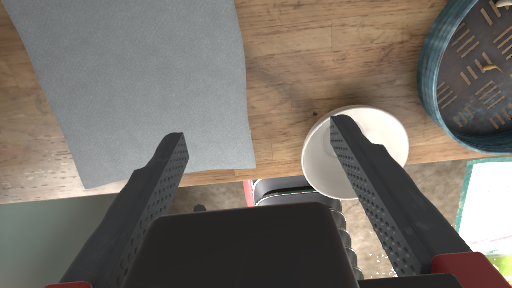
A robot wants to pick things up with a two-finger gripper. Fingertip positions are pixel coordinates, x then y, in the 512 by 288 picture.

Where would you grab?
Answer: [[483, 77], [492, 56]]

